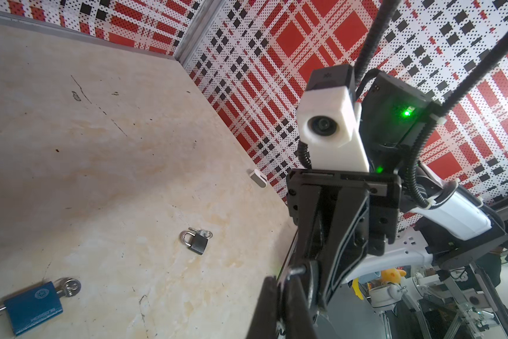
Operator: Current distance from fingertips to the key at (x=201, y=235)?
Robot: 37 cm
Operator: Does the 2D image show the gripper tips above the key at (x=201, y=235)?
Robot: no
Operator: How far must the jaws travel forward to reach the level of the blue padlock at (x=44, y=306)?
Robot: 8 cm
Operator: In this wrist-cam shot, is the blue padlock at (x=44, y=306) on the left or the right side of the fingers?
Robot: left
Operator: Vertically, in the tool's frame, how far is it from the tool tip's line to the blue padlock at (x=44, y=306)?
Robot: 13 cm down
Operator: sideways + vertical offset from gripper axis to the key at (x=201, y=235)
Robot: 16 cm left, 21 cm down
